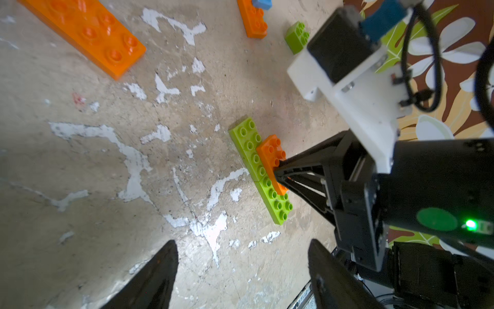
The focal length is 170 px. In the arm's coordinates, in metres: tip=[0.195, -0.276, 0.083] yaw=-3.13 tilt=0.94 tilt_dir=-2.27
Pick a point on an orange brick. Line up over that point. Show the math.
Orange brick: pixel (271, 152)
Going straight down, the gripper lands at: (188, 227)
Error right in the picture ~ 0.086 m
Error up in the picture ~ 0.069 m
Picture right, in the arm's axes = (cos(yaw), sin(yaw)) = (cos(-3.13), sin(-3.13)) = (-1.000, -0.012)
Picture up, in the arm's axes = (-sin(yaw), cos(yaw)) = (0.012, -1.000)
Move = error right * picture right + error up * picture up = 0.086 * (-1.000, -0.012) + 0.069 * (0.012, -1.000) = (-0.085, -0.070) m
New position = tip + move = (0.195, -0.276) + (-0.085, -0.070) = (0.110, -0.346) m
Distance to move = sqrt((-0.085)**2 + (-0.070)**2) = 0.110 m
Lined up already (within 0.02 m)? 0.110 >= 0.02, so no
